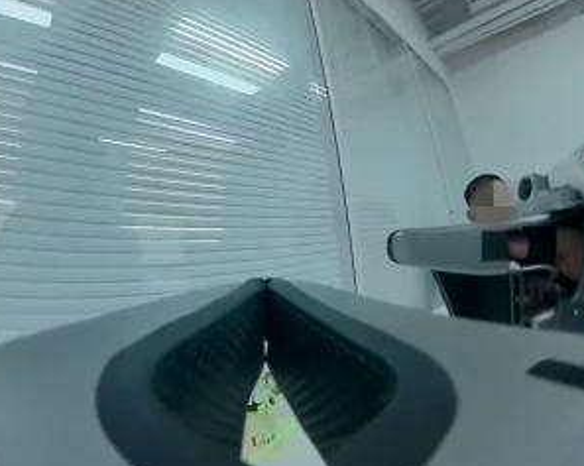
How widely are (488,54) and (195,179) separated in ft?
10.802

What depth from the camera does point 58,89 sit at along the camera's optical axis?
0.351 m

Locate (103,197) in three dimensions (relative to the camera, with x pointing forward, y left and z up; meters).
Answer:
(0.422, 0.299, 0.041)

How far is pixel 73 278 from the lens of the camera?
39.2 cm

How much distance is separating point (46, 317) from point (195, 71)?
1.757 ft

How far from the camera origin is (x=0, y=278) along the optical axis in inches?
12.40

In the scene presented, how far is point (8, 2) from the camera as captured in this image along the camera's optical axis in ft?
0.848

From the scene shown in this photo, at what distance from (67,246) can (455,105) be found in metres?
3.145

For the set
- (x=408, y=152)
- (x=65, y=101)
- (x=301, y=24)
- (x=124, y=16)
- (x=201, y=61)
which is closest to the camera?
(x=65, y=101)

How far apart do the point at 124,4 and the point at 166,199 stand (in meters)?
0.415

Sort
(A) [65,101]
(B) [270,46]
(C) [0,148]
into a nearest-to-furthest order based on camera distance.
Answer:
(C) [0,148] < (A) [65,101] < (B) [270,46]

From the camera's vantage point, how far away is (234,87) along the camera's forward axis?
0.624m

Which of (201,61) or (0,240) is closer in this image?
(0,240)

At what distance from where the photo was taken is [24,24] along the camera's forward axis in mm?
289

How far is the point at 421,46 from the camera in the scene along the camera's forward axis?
2.089m

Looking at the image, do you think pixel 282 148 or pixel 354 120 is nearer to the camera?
pixel 282 148

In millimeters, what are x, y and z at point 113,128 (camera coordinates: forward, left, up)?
(427, 305, 161)

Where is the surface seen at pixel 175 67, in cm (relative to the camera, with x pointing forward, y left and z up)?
(51.2, 24.0, 32.9)

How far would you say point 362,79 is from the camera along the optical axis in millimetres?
1114

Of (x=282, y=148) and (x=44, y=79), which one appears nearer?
(x=44, y=79)

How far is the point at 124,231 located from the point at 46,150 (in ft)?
0.587

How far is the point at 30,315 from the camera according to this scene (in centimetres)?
34.5

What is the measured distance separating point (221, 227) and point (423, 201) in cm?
110.4
